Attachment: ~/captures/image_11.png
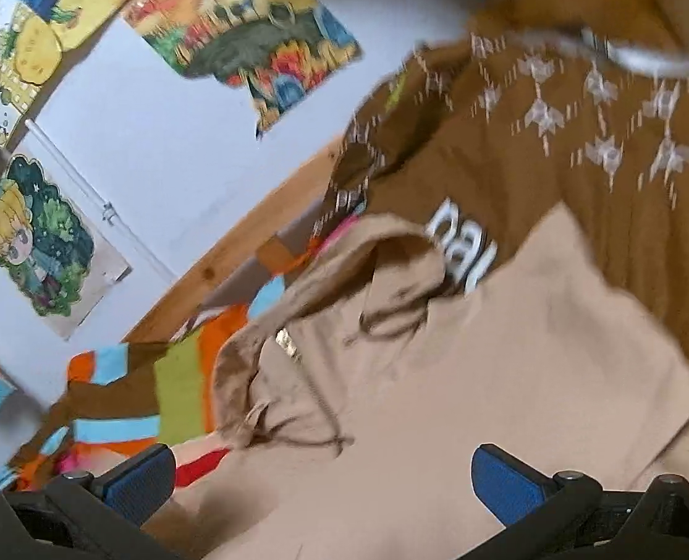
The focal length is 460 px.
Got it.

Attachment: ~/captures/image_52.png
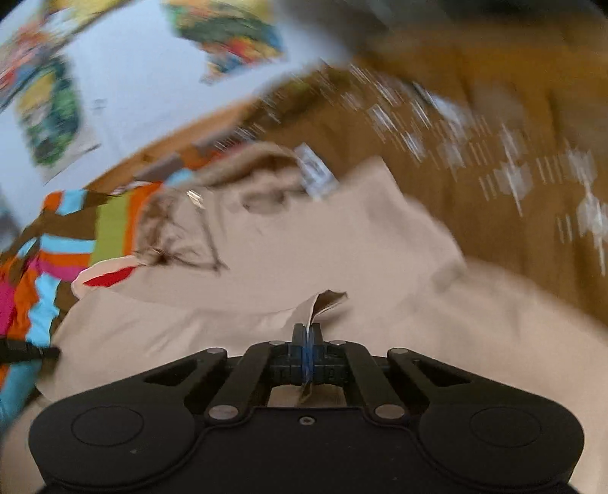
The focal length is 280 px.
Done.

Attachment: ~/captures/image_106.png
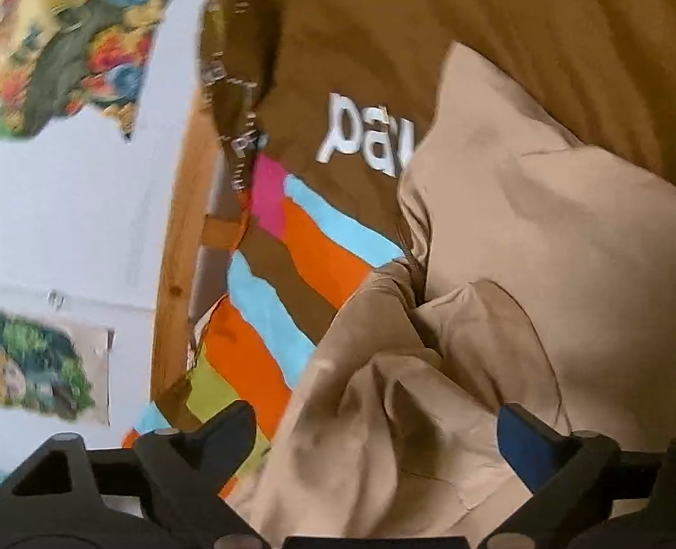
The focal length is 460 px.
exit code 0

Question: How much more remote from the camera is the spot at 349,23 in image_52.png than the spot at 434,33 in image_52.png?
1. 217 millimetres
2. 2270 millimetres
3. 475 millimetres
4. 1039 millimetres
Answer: 1

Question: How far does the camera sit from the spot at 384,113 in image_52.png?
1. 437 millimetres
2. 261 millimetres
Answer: 1

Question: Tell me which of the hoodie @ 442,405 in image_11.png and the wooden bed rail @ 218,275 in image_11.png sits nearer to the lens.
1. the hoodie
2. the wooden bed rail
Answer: 1

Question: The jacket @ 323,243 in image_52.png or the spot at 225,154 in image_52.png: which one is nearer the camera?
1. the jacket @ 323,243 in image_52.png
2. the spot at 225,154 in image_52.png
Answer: 1

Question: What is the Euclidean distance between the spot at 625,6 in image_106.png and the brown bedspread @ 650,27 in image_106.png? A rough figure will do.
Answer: 14 millimetres.

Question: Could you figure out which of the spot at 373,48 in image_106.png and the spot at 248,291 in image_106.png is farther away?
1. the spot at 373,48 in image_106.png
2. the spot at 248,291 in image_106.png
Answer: 2

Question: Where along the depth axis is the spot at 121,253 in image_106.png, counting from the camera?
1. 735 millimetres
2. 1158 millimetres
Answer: 1

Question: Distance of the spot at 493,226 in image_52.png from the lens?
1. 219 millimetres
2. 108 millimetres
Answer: 1

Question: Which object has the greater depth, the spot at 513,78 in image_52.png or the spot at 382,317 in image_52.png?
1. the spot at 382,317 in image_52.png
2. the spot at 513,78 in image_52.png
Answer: 2

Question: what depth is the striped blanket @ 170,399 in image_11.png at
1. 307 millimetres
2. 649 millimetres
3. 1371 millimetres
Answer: 2

